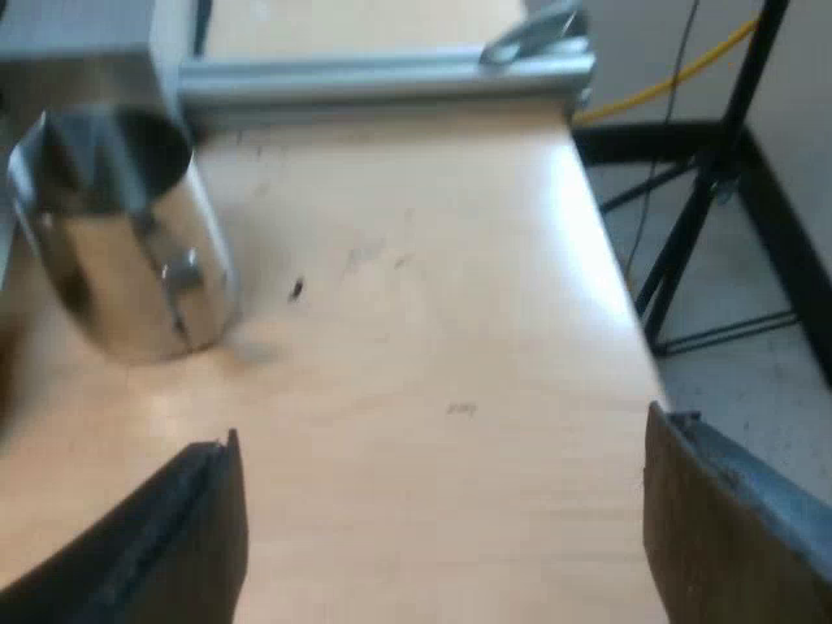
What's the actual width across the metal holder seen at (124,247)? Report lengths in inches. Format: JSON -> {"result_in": 2.8}
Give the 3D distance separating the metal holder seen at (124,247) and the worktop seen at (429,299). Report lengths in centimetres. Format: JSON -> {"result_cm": 14.7}
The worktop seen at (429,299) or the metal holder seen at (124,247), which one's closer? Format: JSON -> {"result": "metal holder"}
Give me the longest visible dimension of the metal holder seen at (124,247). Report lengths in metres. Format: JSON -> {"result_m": 0.112}
